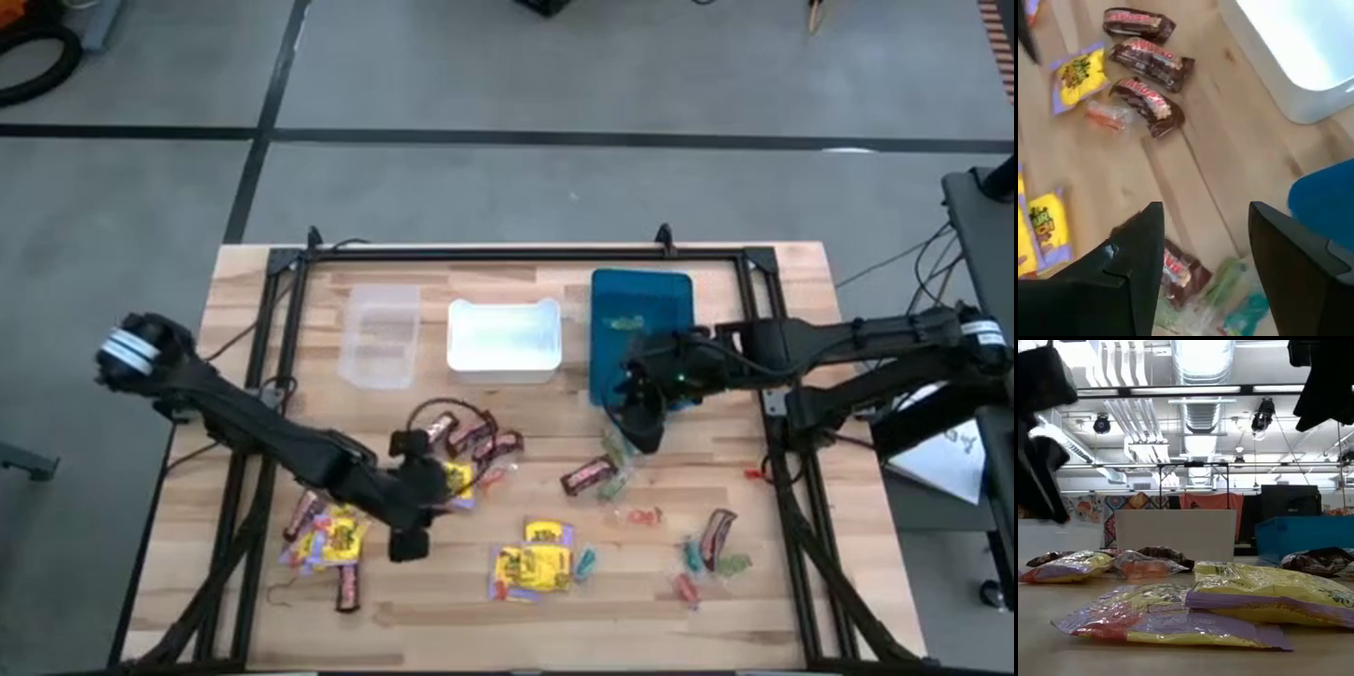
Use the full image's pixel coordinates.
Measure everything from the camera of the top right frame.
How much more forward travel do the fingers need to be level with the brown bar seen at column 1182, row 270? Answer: 0.123 meters
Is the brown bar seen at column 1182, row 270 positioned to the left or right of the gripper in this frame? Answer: Left
